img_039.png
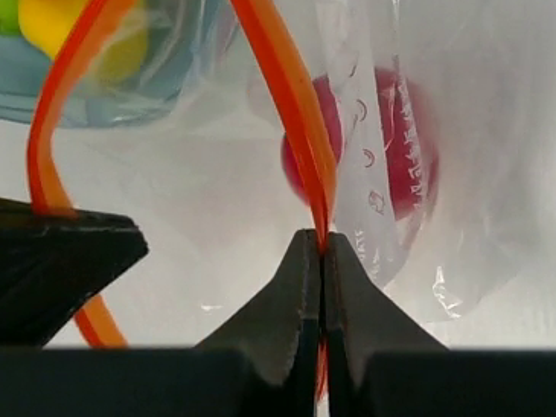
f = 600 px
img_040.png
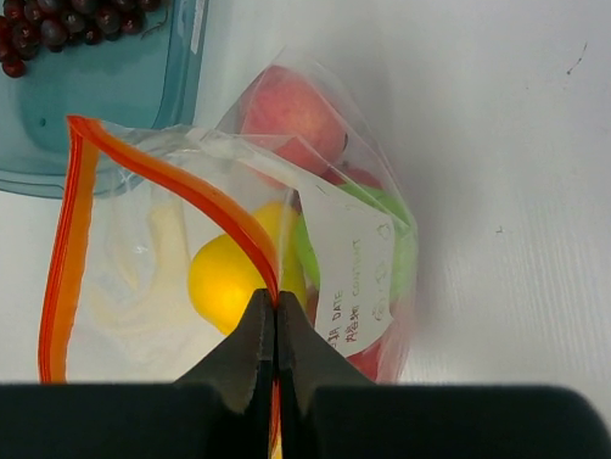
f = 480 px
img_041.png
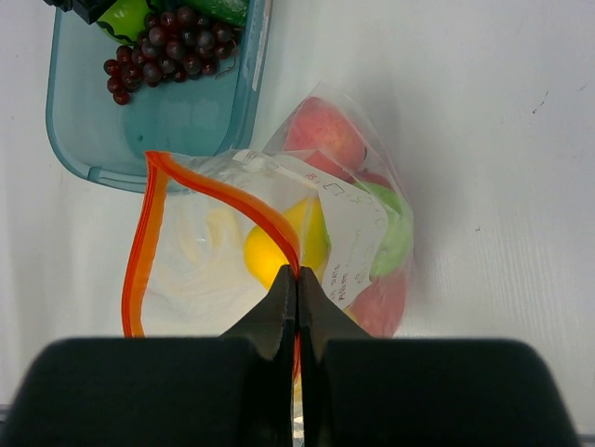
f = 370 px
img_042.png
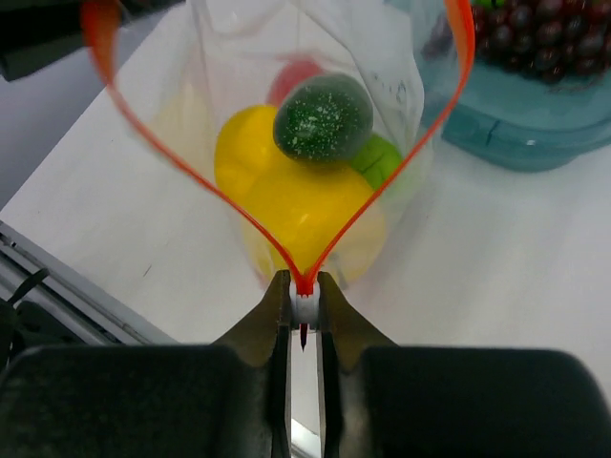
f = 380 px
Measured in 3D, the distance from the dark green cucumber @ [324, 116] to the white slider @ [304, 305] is 4.3 inches.
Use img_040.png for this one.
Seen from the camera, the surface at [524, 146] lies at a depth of 14.1 inches.
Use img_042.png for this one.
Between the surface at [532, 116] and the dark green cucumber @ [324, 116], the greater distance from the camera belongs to the surface at [532, 116].
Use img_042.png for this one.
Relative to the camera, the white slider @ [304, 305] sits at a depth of 4.8 inches.
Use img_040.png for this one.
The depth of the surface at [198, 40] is 14.6 inches.
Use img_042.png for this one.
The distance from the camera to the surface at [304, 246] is 7.7 inches.
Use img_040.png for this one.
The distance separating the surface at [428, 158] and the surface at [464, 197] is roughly 1.6 inches.
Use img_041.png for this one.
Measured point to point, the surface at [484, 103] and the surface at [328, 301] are 13.3 inches apart.
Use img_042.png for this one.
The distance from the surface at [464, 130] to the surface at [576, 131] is 3.0 inches.
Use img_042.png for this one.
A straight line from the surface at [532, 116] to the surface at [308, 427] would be 14.2 inches long.
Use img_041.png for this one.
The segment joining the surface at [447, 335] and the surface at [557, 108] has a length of 9.5 inches.
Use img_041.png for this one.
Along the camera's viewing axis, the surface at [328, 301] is 4.1 inches out.
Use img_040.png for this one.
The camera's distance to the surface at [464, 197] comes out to 14.4 inches.
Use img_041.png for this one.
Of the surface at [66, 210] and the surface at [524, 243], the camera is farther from the surface at [66, 210].
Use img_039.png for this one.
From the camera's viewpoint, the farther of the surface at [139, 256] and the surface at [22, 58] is the surface at [22, 58].
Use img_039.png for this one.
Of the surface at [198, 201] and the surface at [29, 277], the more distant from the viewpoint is the surface at [198, 201].
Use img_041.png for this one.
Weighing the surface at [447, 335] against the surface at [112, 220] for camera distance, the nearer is the surface at [447, 335].
